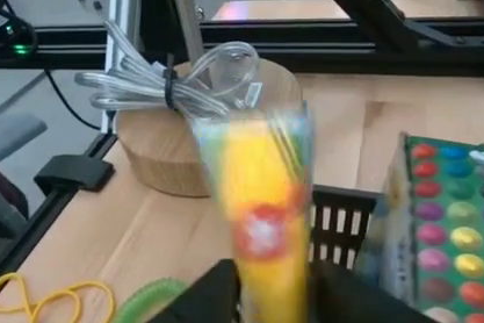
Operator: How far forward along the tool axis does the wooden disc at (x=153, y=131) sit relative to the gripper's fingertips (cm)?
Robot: About 16.3 centimeters.
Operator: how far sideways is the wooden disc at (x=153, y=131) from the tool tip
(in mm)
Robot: 73 millimeters to the left.
